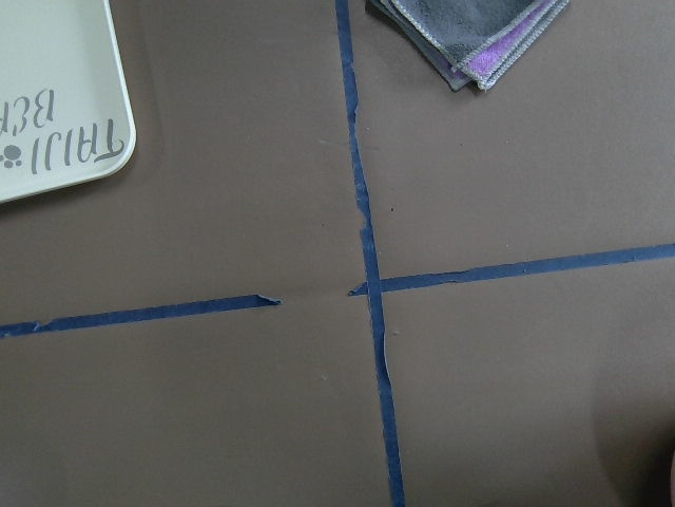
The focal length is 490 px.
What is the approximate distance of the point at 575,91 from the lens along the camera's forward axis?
0.376 meters

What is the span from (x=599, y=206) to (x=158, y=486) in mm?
400

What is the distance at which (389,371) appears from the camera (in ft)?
1.220

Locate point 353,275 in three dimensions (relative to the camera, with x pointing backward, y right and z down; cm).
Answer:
(-37.7, 1.2, 1.8)

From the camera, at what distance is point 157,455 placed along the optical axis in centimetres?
37.7

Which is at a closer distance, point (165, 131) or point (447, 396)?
point (447, 396)

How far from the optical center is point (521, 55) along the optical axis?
14.95 inches

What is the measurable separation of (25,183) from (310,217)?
23.3 centimetres

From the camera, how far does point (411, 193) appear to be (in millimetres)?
378

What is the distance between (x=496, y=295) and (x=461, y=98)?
0.507 feet

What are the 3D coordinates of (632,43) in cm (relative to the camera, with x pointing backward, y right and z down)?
(-37.5, 22.7, -16.1)

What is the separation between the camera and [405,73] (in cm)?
38.4

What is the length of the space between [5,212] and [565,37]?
46.7cm

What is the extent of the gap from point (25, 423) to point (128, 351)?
0.100m

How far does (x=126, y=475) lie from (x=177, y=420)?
0.192 ft

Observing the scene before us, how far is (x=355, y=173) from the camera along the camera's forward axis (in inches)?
15.02

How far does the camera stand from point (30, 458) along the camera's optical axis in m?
0.382

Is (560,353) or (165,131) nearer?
(560,353)

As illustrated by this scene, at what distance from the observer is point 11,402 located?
38.6 centimetres

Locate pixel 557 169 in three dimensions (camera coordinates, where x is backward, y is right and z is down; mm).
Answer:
(-373, 167, -63)
